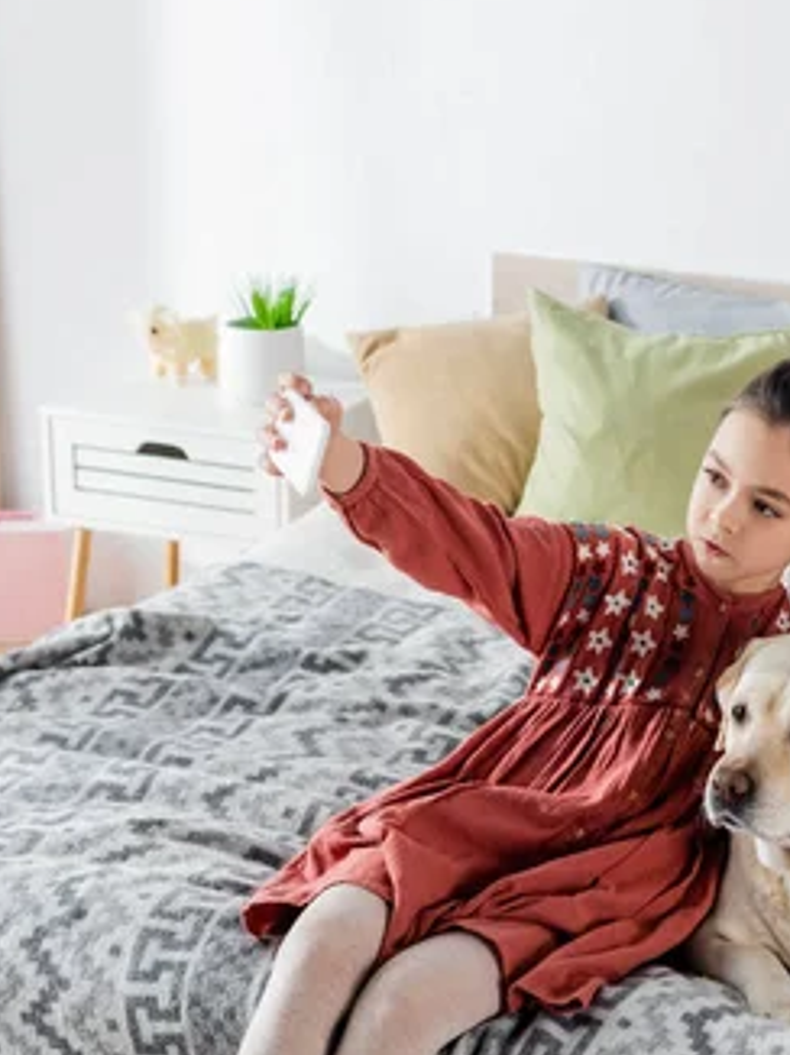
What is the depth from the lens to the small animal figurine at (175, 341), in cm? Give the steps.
Edges: (144, 344), (217, 344)
Physical size across the view ~ 11.9 cm
Size in the image = 217 - 144 = 73 px
Focal length ~ 2420 px
Distance = focal length * physical size / size in the image = 2420 * 11.9 / 73 = 394.5 cm
